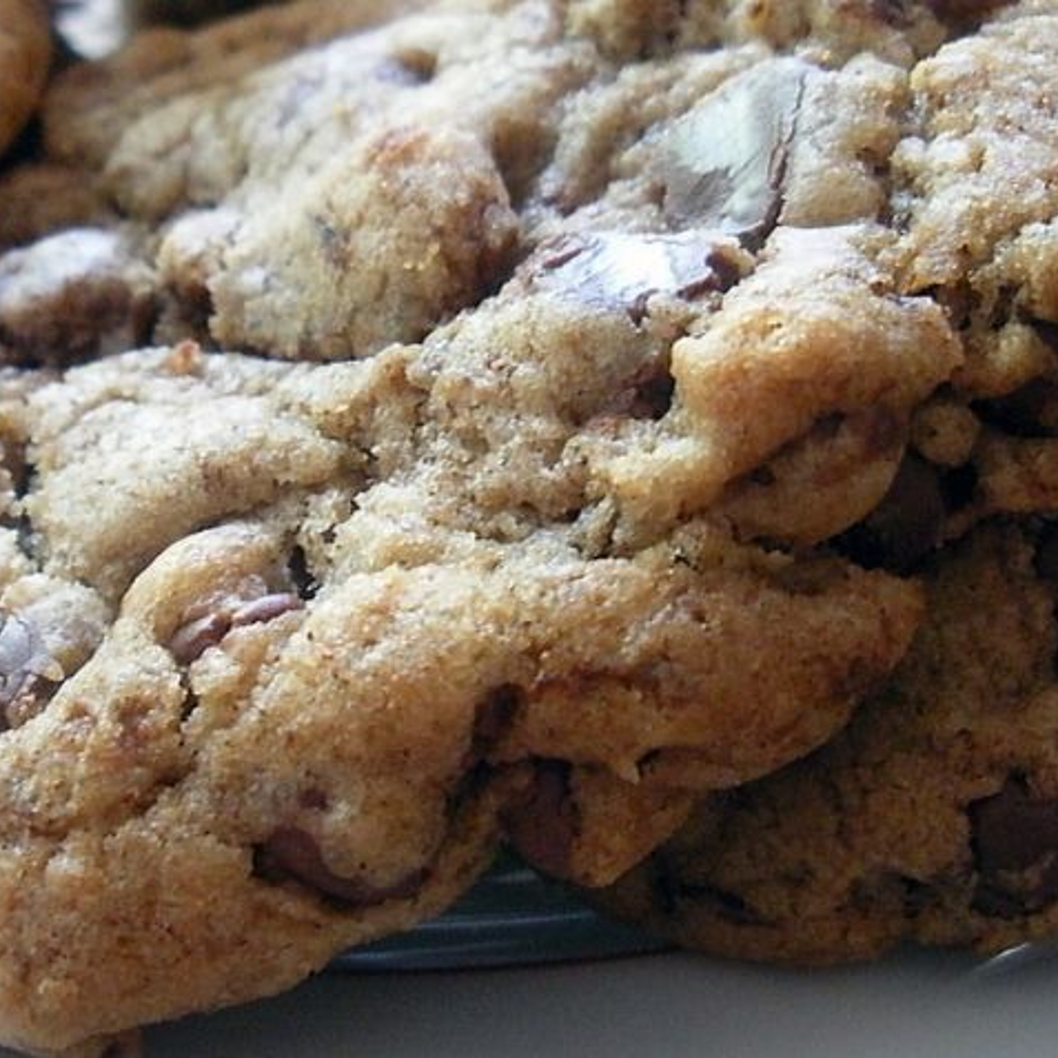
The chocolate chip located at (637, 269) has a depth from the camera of 14.4 cm.
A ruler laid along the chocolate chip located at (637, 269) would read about 1.1 cm.
